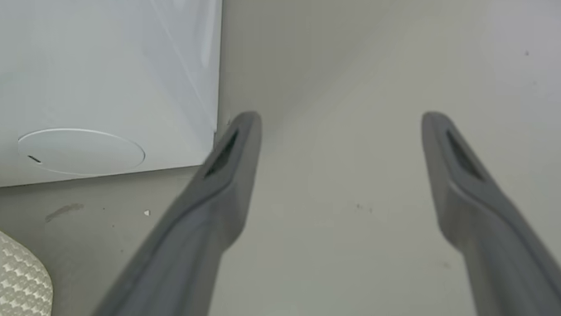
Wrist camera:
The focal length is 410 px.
> Work out how far the spot at column 106, row 154 is from the camera's viewpoint. Report lengths in cm.
44.7 cm
> From where the camera stands, is the spot at column 38, row 45 or the spot at column 271, row 27 closer?
The spot at column 38, row 45
> Nearer to camera: the spot at column 282, row 85, or the spot at column 377, row 290?
The spot at column 377, row 290
> Depth to the spot at column 241, row 50, please. Report lengths in cm.
60.3 cm
> Give me the depth of the spot at column 124, row 5. Report lengths in cm.
28.3 cm
> Measure the straight-line distance from the spot at column 377, row 290 to the spot at column 38, row 45. Report lengths in cm.
36.7 cm
